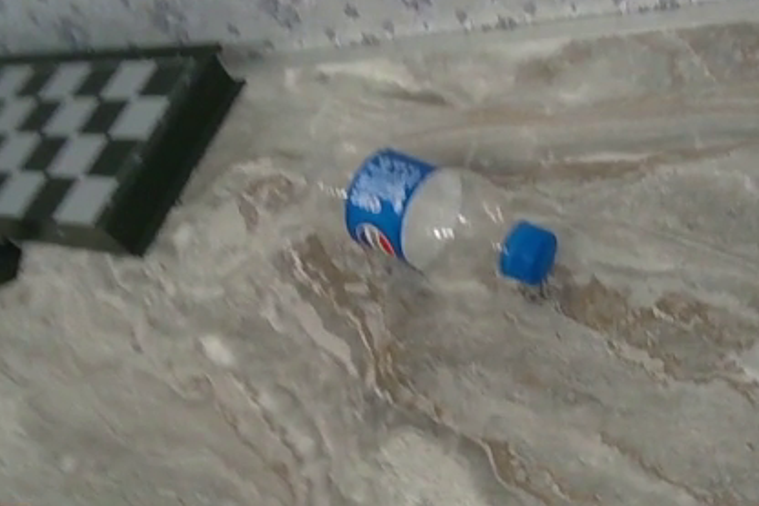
**Which should you avoid if you want the larger object, the bottle @ <440, 218> or the blue cap @ <530, 245>?**
the blue cap

**Which would be less likely to stick out past the edges of a small coaster if placed on it, the bottle @ <440, 218> or the blue cap @ <530, 245>?**
the blue cap

**A crop window starts centred on the image; to move it farther from the blue cap @ <530, 245>, should it slide right or left?**
left

